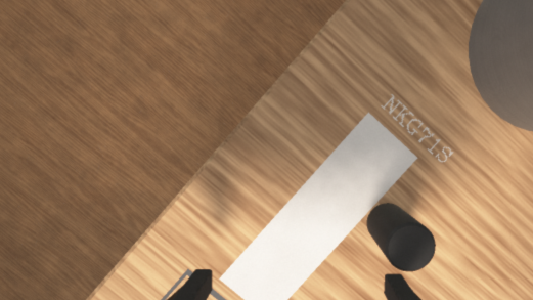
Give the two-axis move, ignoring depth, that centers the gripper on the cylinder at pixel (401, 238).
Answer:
Right: 4.1 centimeters, up: 1.7 centimeters.
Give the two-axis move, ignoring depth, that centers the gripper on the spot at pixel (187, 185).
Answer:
Left: 5.5 centimeters, up: 3.2 centimeters.
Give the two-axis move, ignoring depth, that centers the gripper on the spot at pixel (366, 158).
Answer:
Right: 3.3 centimeters, up: 4.5 centimeters.
